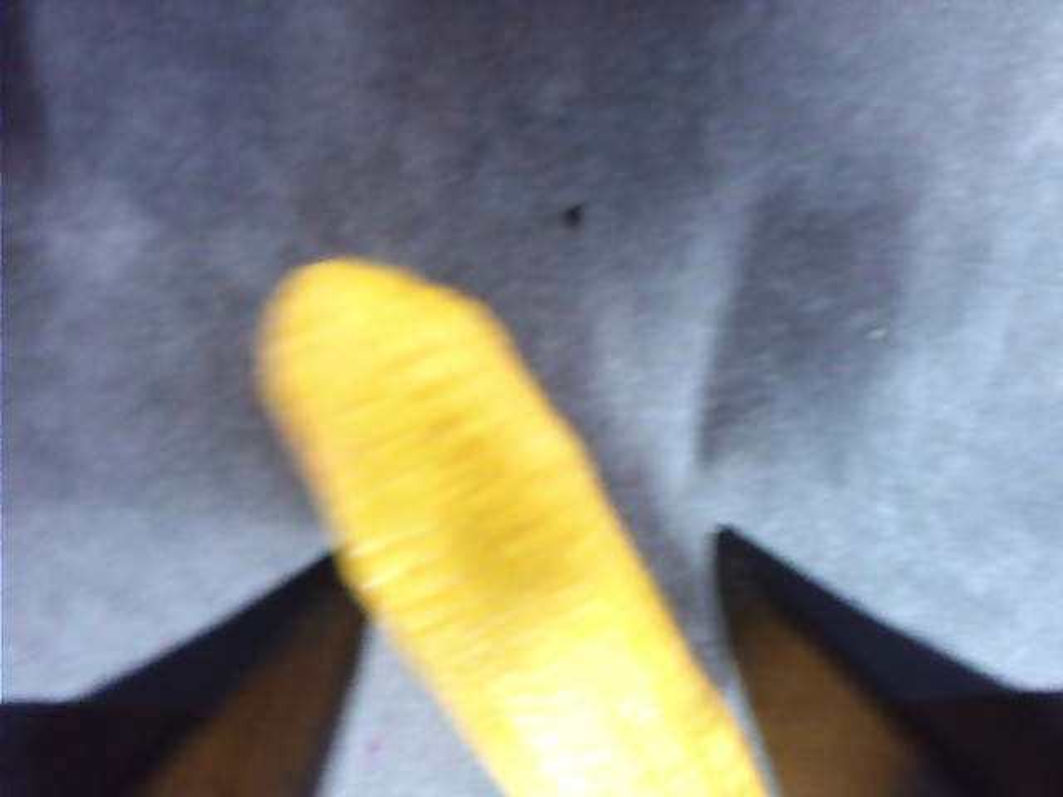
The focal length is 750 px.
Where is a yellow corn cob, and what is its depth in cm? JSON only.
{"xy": [482, 540], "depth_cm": 11.7}
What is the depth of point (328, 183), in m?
0.13
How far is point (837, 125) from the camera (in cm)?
14.3
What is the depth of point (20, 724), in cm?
5.5
